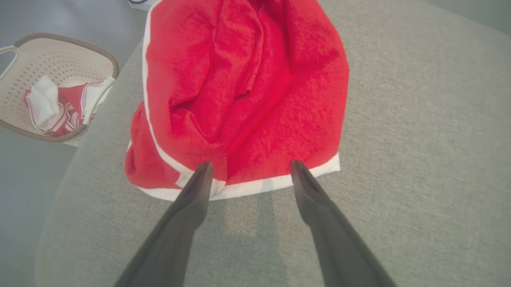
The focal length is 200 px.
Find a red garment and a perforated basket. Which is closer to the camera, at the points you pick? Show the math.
Red garment: pixel (245, 72), depth ≈ 14.3 cm
Perforated basket: pixel (56, 56), depth ≈ 48.6 cm
Comparison: 14.3 < 48.6
Closer to the camera: red garment
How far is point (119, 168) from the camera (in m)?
0.168
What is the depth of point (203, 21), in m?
0.143
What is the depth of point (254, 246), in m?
0.151
